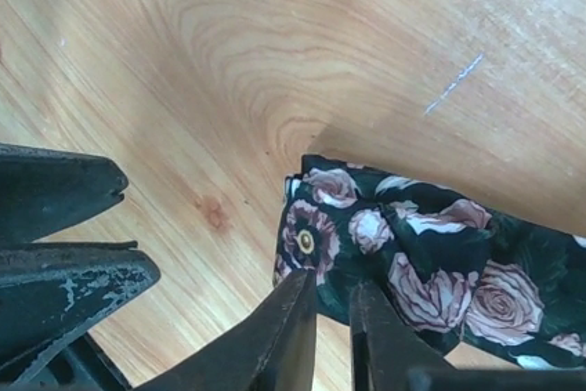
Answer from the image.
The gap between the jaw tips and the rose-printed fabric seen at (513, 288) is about 5 cm.
